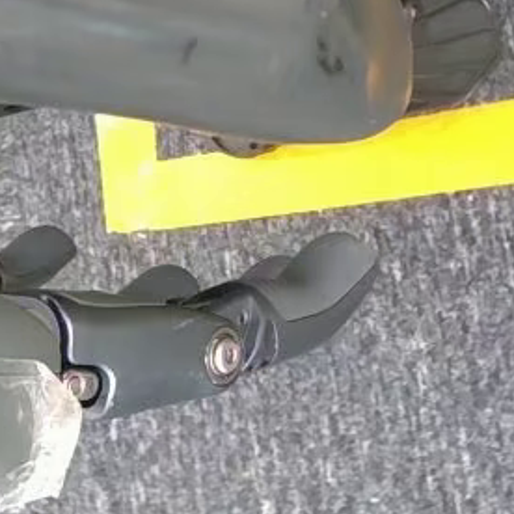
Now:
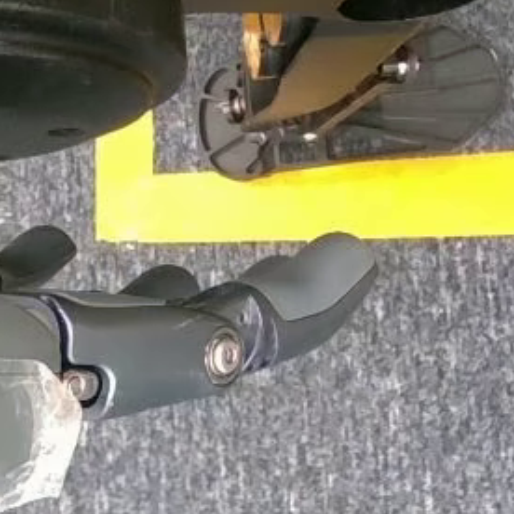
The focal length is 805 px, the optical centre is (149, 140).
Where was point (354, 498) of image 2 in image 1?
[391, 462]
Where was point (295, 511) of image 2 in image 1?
[332, 481]
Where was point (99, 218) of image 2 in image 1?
[108, 211]
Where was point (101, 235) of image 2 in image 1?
[111, 227]
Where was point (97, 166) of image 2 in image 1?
[101, 158]
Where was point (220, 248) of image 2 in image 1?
[232, 227]
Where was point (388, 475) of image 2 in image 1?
[422, 436]
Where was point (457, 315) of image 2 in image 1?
[475, 268]
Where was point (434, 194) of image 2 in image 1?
[441, 150]
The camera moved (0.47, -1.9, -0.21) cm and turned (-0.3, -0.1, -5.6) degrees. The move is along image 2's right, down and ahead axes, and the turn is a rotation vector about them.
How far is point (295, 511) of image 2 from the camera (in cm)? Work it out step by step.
Same point in image 1: (332, 481)
Lens distortion: small
Without the rotation = (332, 481) rotated by (0.3, 0.1, 5.6) degrees = (299, 492)
Shift in y = 492 - 511 = -19 px
Pixels from centre = 492 - 140 = 352 px
Depth = (focal length · move down - pixels from centre · move ahead) / shift = (805 · (-1.9) - 352 · (-0.21)) / (-19) = (-1529.5 - (-73.92)) / (-19) = -1455.58 / (-19) = 76.6 cm
